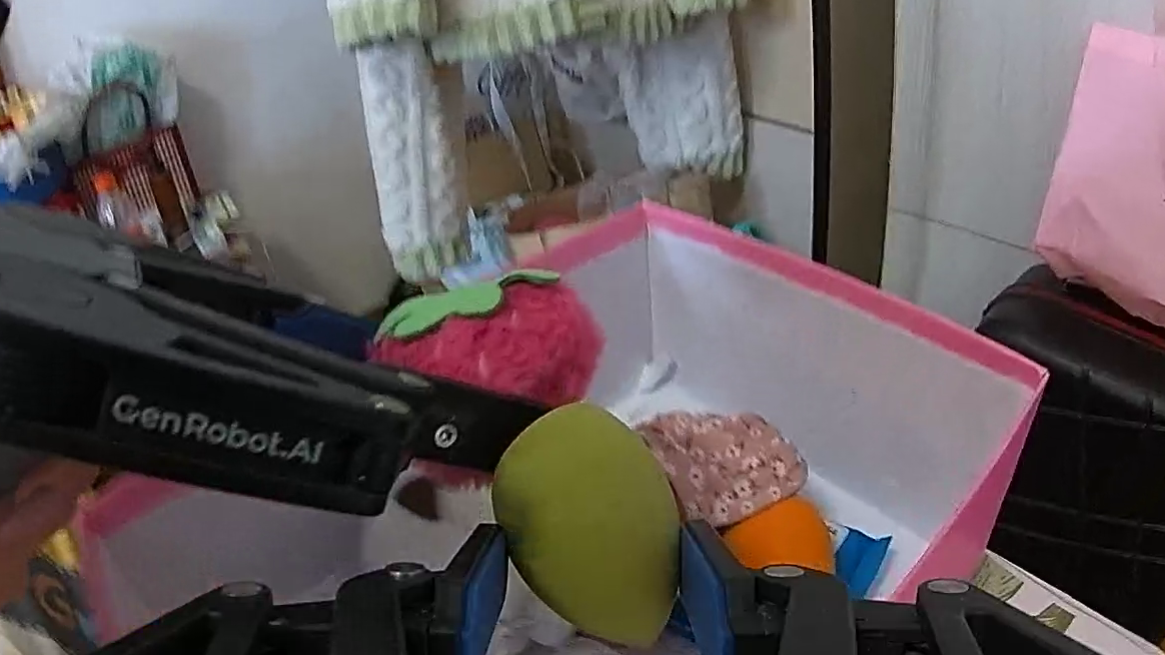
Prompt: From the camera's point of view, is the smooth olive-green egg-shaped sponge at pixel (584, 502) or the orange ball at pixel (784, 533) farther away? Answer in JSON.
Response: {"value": "orange ball"}

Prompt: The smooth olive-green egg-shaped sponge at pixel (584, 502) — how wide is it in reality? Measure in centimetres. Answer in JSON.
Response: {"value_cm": 3.3}

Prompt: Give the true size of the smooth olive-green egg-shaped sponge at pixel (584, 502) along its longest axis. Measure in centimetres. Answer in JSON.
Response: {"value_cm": 4.6}

